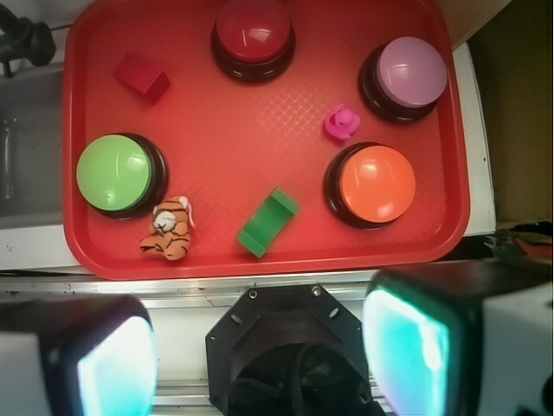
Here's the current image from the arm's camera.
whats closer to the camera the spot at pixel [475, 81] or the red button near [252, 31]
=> the red button near [252, 31]
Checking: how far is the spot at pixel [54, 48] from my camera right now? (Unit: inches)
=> It's roughly 11.7in from the lens.
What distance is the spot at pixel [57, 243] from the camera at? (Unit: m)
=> Maybe 0.296m.
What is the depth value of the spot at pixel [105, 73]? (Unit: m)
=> Approximately 0.290m.
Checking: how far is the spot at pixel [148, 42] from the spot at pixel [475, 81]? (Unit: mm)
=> Around 366mm.
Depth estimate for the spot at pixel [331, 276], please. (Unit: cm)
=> About 28.2cm from the camera.
